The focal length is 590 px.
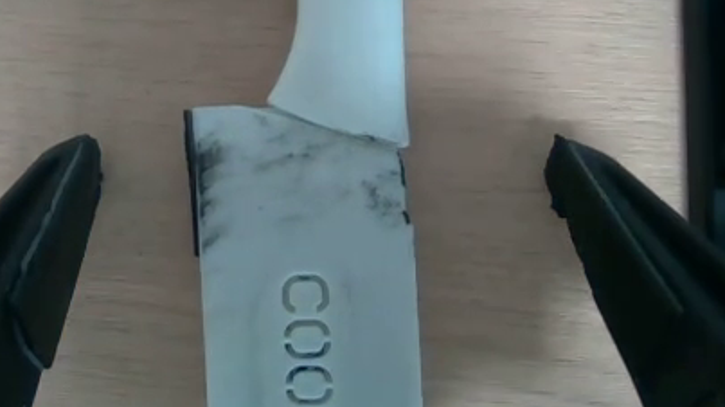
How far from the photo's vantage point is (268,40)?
142 mm

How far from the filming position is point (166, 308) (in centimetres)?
13.4

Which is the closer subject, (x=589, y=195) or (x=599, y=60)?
(x=589, y=195)

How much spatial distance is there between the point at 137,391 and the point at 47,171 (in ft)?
0.186

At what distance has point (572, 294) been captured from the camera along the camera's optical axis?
15.0 centimetres

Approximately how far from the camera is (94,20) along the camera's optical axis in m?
0.136

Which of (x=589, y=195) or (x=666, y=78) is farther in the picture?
(x=666, y=78)

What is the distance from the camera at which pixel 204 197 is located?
0.120 meters

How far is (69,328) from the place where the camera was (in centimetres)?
12.9

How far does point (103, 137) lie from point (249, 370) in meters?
0.065

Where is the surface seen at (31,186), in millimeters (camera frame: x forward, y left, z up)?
(99, 60, 3)

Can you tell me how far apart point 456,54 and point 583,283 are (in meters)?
0.064

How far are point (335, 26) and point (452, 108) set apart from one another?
38 millimetres

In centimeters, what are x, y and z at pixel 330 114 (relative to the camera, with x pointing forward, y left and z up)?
(12.5, 0.7, 1.9)

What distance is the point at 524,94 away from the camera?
15.1cm

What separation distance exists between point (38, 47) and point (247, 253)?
74 millimetres

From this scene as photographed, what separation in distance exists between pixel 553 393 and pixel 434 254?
0.139 feet

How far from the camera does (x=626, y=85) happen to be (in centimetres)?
15.6

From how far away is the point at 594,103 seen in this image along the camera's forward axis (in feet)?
0.507

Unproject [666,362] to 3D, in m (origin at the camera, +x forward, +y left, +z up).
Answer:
(0.096, -0.045, -0.024)
